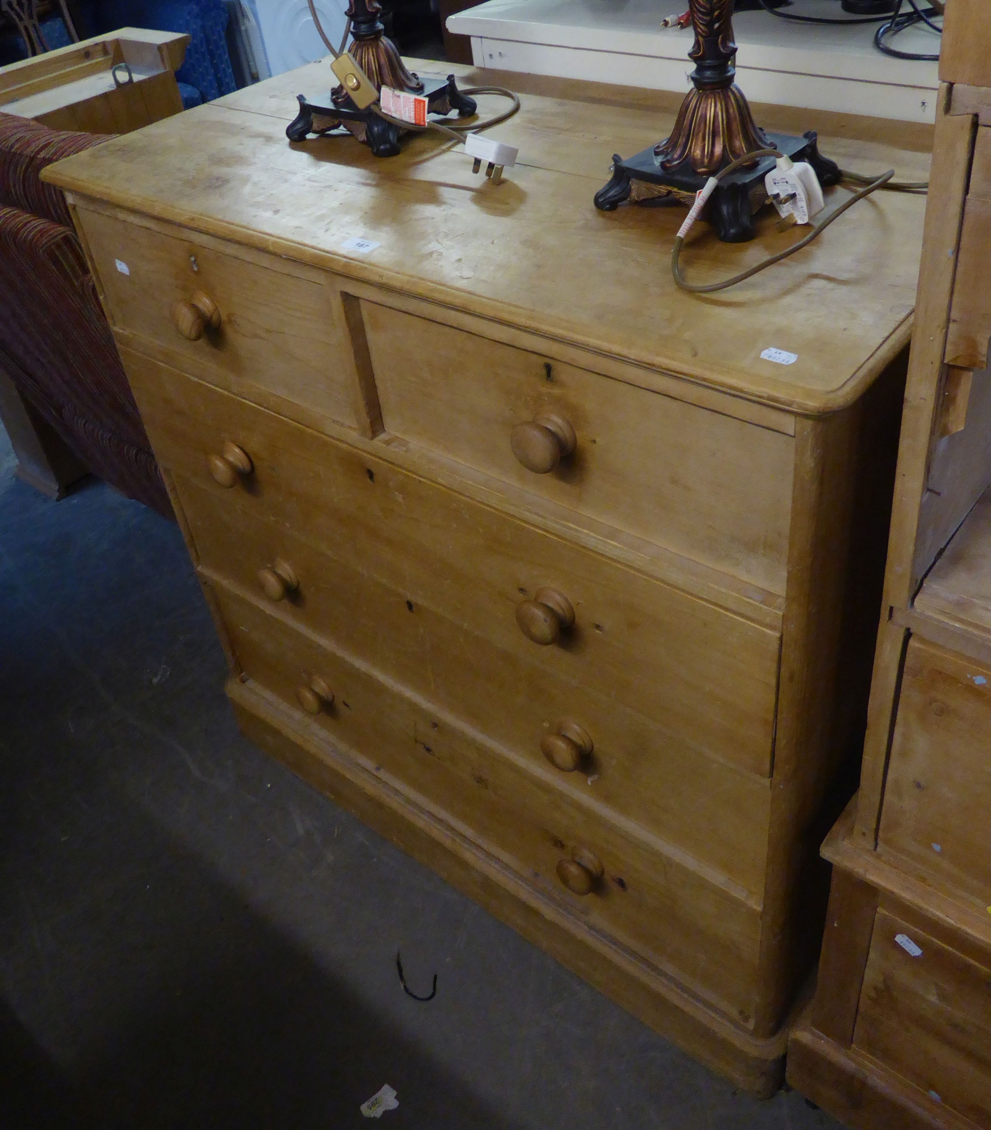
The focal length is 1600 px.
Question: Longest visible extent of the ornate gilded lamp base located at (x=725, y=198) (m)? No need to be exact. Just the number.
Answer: 0.2

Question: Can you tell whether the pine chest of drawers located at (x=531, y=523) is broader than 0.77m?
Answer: yes

